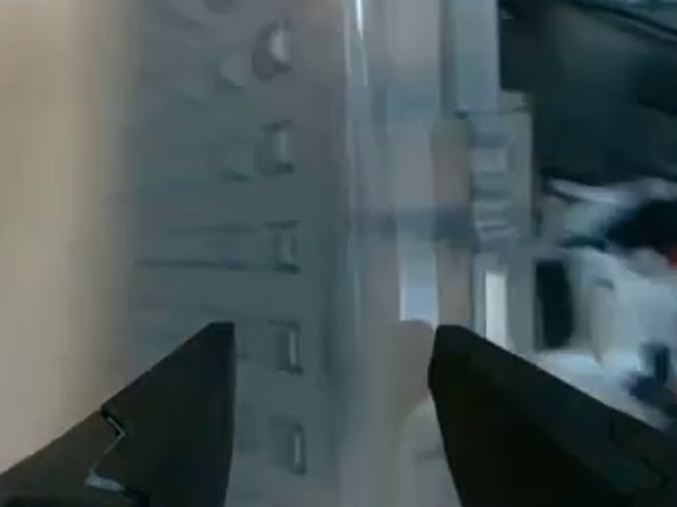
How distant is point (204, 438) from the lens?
0.08 meters

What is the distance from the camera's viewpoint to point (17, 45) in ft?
0.55

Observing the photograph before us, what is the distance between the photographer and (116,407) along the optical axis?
0.07 meters

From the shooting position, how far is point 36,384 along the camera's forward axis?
18.4 centimetres

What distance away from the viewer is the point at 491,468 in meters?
0.09

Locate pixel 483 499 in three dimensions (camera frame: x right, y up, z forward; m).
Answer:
(0.018, -0.031, 0.089)

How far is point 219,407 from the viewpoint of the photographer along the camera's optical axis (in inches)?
3.43

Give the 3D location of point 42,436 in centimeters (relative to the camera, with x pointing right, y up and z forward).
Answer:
(-8.4, -5.2, 18.7)

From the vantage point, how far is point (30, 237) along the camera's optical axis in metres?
0.18

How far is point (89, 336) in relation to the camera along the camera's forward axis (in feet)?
0.65

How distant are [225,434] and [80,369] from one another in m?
0.12

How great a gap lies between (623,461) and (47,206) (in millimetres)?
160

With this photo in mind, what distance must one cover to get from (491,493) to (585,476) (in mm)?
23

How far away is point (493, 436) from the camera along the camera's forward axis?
8.5 cm

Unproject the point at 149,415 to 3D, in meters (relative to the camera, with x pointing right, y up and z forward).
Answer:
(-0.021, -0.018, 0.072)
